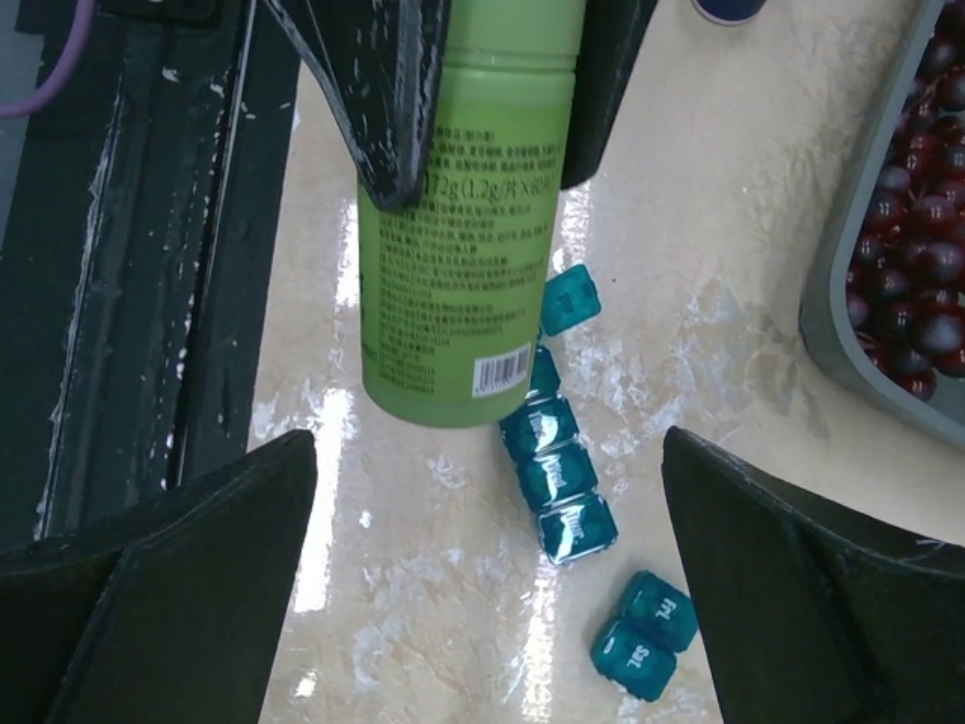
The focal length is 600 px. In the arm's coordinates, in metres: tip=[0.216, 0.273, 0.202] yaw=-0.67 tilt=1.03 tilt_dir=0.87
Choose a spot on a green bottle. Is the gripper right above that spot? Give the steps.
Green bottle: pixel (454, 264)
Spot straight below the gripper: (474, 452)
Error right in the image ≈ -0.009 m
Error up in the image ≈ 0.039 m
Image right, in the arm's axes = (cos(yaw), sin(yaw)) = (cos(-0.67), sin(-0.67)) = (0.784, -0.621)
Image up, in the arm's axes = (-sin(yaw), cos(yaw)) = (0.621, 0.784)
Move = error right · image right + error up · image up = -0.009 · (0.784, -0.621) + 0.039 · (0.621, 0.784) = (0.017, 0.036) m
New position = tip + move = (0.216, 0.273) + (0.017, 0.036) = (0.233, 0.309) m
Distance to move = √(0.017² + 0.036²) = 0.040 m
Lined up (within 0.02 m)? 0.040 ≥ 0.02, so no
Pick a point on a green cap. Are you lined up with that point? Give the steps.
Green cap: pixel (531, 29)
Spot straight below the gripper: (474, 452)
Error right in the image ≈ 0.005 m
Error up in the image ≈ 0.076 m
Image right, in the arm's axes = (cos(yaw), sin(yaw)) = (cos(-0.67), sin(-0.67)) = (0.784, -0.621)
Image up, in the arm's axes = (-sin(yaw), cos(yaw)) = (0.621, 0.784)
Move = error right · image right + error up · image up = 0.005 · (0.784, -0.621) + 0.076 · (0.621, 0.784) = (0.051, 0.056) m
New position = tip + move = (0.216, 0.273) + (0.051, 0.056) = (0.267, 0.329) m
Distance to move = √(0.051² + 0.056²) = 0.076 m
Lined up (within 0.02 m)? 0.076 ≥ 0.02, so no
